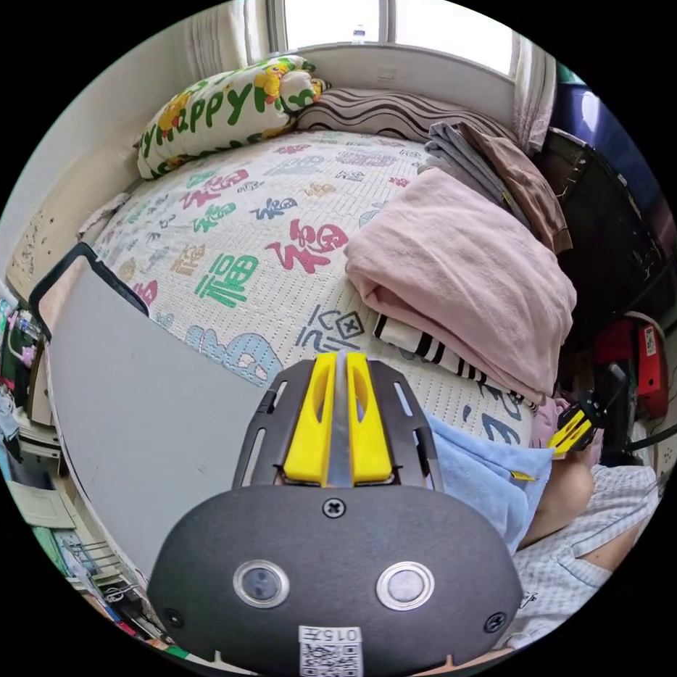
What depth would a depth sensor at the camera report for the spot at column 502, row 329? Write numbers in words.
Nineteen centimetres.
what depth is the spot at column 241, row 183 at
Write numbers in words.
Forty-three centimetres.
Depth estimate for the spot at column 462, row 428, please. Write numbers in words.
Twenty centimetres.
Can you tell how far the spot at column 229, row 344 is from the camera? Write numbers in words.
Twenty-four centimetres.
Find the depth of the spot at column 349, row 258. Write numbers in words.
Twenty-three centimetres.
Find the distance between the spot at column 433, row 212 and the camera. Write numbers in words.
Twenty-four centimetres.
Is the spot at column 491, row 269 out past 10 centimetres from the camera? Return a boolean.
True
